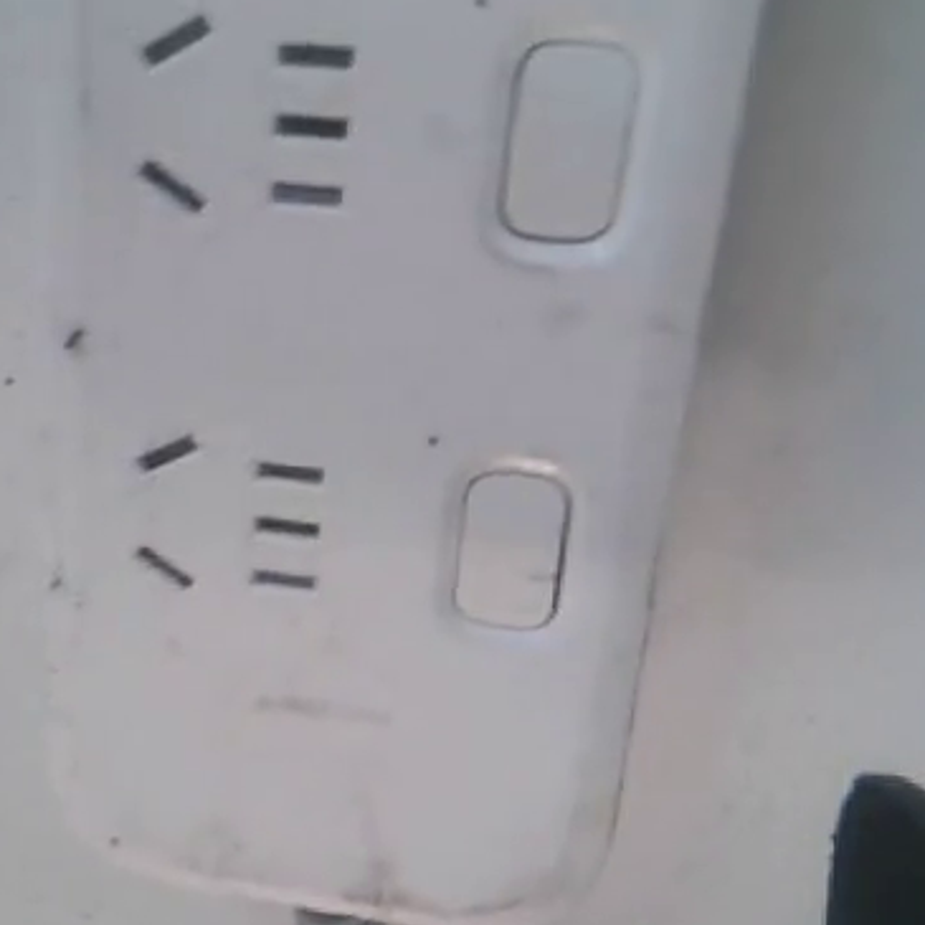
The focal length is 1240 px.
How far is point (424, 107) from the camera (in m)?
0.121
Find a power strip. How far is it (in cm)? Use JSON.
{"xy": [401, 221], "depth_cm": 12.5}
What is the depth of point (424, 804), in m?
0.146
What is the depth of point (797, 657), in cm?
16.1
